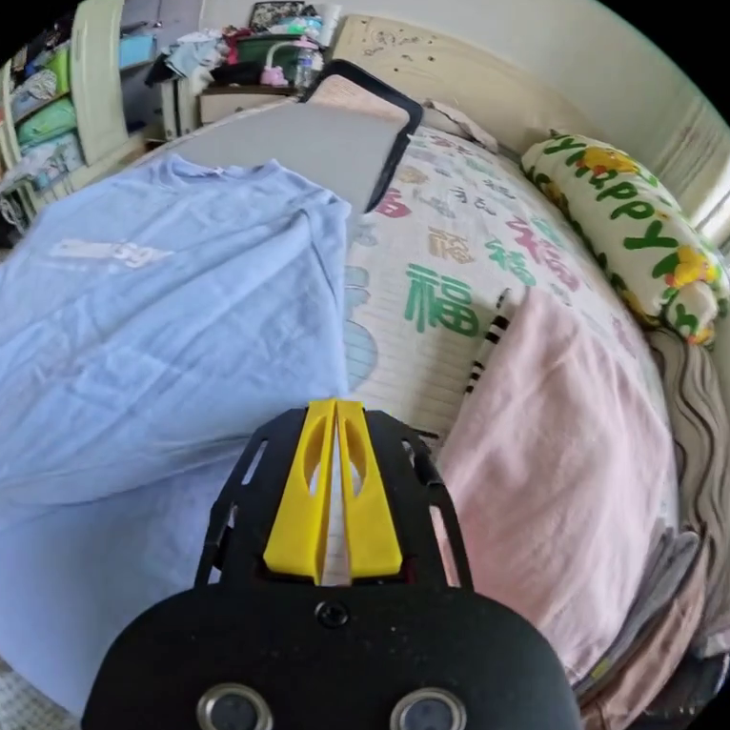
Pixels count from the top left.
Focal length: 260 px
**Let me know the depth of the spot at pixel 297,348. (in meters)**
about 0.181 m

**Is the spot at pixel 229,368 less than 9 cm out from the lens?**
no

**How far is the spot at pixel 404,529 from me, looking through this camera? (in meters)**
about 0.061 m

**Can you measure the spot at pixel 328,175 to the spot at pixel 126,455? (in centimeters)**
about 44.8 cm

